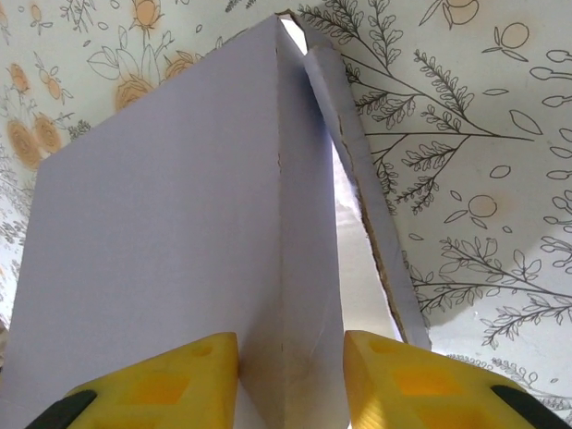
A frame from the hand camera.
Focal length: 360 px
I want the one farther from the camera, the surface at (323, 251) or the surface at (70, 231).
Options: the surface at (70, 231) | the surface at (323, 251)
the surface at (70, 231)

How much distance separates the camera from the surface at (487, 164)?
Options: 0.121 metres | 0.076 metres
0.121 metres

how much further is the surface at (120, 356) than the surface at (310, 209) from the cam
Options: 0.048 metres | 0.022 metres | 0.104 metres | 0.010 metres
0.022 metres

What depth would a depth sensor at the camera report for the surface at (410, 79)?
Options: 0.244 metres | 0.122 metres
0.122 metres

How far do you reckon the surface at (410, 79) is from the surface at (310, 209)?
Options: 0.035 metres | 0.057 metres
0.057 metres

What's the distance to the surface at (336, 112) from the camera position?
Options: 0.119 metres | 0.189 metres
0.119 metres

